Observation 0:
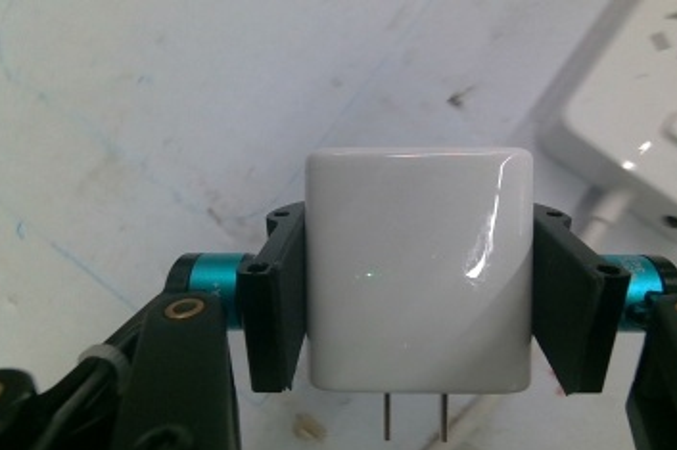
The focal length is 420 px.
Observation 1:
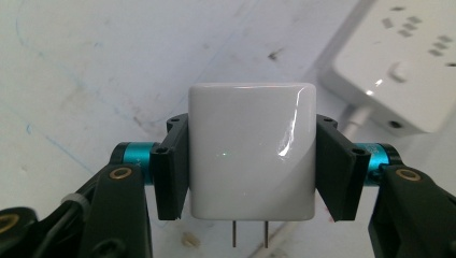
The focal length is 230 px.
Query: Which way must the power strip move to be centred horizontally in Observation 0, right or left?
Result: Left.
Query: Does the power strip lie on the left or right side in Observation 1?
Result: Right.
